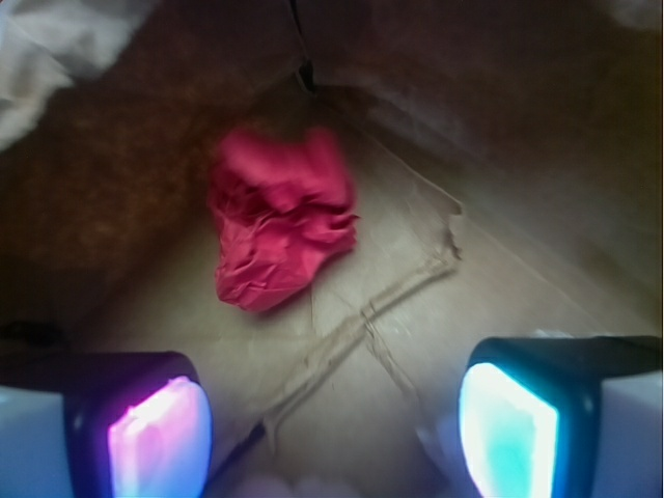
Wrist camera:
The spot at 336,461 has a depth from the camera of 0.112 m.
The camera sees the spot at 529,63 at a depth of 0.096 m.
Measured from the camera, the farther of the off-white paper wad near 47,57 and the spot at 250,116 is the spot at 250,116.
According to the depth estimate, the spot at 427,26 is 0.101 m from the camera.
